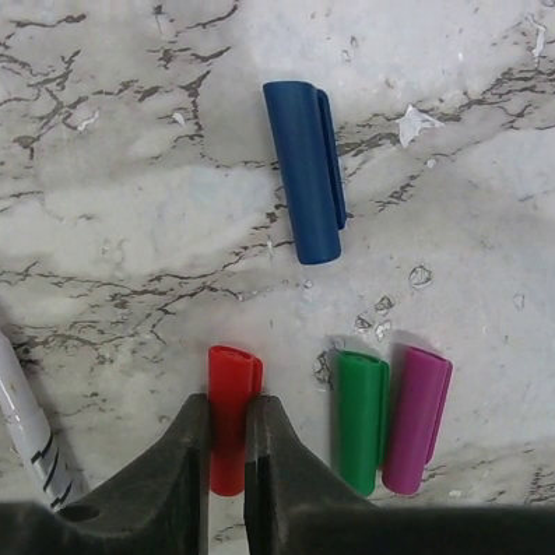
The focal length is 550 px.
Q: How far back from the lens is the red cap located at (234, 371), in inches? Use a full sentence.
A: The red cap located at (234, 371) has a depth from the camera of 5.6 inches.
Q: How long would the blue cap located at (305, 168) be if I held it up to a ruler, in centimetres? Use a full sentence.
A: The estimated length of the blue cap located at (305, 168) is 4.1 centimetres.
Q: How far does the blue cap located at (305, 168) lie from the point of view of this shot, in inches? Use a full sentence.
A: Measured from the camera, the blue cap located at (305, 168) is 4.9 inches away.
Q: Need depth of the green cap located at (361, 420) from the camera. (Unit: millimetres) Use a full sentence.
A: The green cap located at (361, 420) lies at roughly 147 millimetres from the camera.
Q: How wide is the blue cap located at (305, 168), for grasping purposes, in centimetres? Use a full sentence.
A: From the image, the width of the blue cap located at (305, 168) is estimated at 1.4 centimetres.
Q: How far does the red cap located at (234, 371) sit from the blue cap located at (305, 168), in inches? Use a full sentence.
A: The red cap located at (234, 371) lies at a distance from the blue cap located at (305, 168) of about 2.1 inches.
